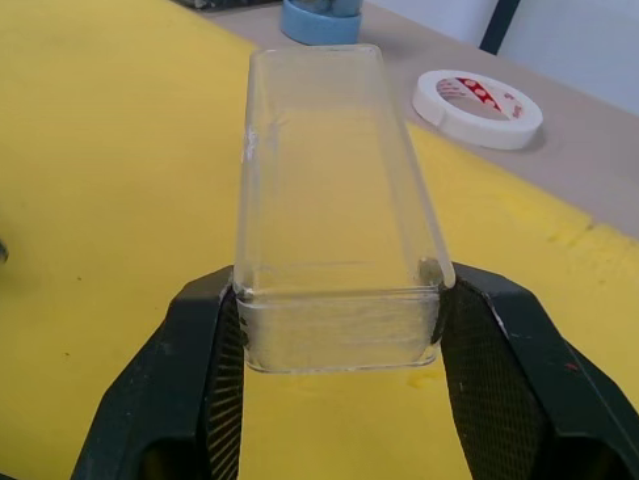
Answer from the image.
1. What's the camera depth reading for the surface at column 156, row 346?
From the viewpoint of this photo, the surface at column 156, row 346 is 0.067 m away.
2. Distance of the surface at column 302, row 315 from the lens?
The estimated depth of the surface at column 302, row 315 from the camera is 0.088 m.
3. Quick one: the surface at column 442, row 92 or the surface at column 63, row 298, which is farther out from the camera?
Between the surface at column 63, row 298 and the surface at column 442, row 92, the object deeper in the scene is the surface at column 442, row 92.
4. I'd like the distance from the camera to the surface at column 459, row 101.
The surface at column 459, row 101 has a depth from the camera of 0.444 m.
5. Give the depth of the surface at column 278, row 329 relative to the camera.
The camera sees the surface at column 278, row 329 at a depth of 0.090 m.
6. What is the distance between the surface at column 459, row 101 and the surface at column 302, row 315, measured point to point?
The actual distance between the surface at column 459, row 101 and the surface at column 302, row 315 is close to 0.397 m.
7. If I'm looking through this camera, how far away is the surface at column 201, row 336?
The distance from the camera to the surface at column 201, row 336 is 0.069 m.
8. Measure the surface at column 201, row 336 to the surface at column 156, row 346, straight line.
The surface at column 201, row 336 and the surface at column 156, row 346 are 0.006 m apart.
